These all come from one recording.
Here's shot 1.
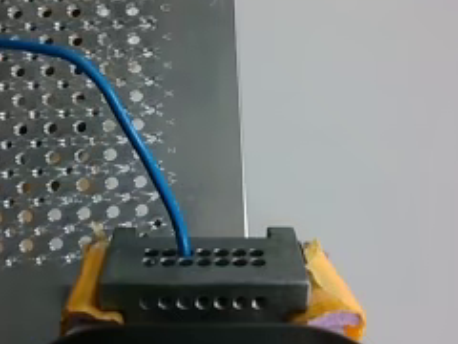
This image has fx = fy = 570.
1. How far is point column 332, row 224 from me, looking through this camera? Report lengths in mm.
Roughly 425mm.
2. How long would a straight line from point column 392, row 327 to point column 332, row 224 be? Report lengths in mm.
Roughly 90mm.
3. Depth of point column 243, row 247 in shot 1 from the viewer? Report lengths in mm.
Roughly 122mm.
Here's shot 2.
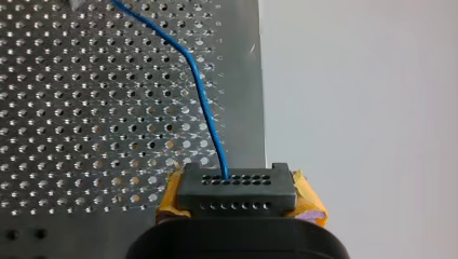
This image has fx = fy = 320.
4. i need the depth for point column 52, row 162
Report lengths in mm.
Roughly 365mm.
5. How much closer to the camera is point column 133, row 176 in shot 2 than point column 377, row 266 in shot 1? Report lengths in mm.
59mm.
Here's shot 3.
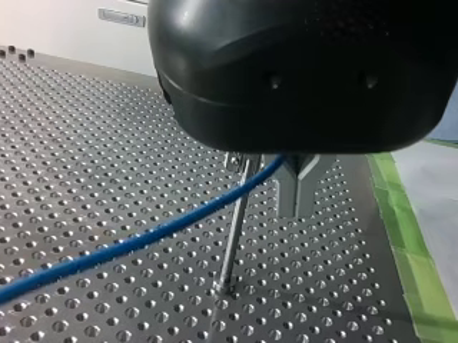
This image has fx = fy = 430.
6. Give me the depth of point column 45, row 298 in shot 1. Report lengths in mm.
Roughly 387mm.
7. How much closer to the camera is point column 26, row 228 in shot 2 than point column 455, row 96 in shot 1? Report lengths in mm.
72mm.
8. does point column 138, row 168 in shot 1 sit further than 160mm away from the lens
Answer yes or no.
Yes.
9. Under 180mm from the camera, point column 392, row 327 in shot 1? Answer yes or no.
No.
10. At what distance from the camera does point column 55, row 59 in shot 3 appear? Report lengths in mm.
Roughly 724mm.
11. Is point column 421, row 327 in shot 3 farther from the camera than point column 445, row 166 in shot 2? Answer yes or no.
No.
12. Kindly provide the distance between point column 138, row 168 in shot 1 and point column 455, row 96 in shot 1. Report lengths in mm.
Roughly 236mm.
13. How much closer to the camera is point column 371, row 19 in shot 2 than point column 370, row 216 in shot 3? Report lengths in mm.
64mm.
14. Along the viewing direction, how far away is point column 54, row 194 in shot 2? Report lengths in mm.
Roughly 364mm.
